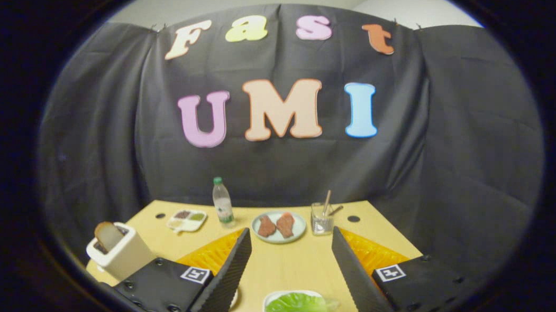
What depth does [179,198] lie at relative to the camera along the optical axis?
2.863 ft

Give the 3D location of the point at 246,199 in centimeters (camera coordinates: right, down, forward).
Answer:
(-17.1, 25.9, 87.8)

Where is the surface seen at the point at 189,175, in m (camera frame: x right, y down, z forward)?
(-0.485, 0.111, 0.851)

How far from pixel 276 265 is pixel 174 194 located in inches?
30.06

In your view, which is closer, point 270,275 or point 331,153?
point 270,275

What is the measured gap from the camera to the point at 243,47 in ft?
2.380

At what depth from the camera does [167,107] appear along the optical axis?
777mm

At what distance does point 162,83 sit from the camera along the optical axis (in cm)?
74.4

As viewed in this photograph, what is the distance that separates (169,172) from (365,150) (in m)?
1.078

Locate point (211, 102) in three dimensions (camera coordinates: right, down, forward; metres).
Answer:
(-0.330, -0.302, 0.778)

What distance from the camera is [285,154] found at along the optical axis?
0.826 m

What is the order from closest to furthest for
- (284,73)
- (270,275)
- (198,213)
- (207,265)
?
(207,265), (270,275), (198,213), (284,73)

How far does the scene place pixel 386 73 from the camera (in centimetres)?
71.5

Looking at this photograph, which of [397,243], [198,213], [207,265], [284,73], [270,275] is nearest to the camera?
[207,265]

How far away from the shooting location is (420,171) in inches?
29.41

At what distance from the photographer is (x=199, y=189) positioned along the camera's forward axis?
2.845 feet

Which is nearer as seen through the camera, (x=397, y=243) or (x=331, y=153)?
(x=397, y=243)

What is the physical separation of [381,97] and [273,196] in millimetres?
826

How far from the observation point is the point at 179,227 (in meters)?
0.555

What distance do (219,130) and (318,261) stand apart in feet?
2.477

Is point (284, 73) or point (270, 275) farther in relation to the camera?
point (284, 73)

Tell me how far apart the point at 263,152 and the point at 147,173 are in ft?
2.333

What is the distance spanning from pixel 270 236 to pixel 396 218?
83.0 centimetres
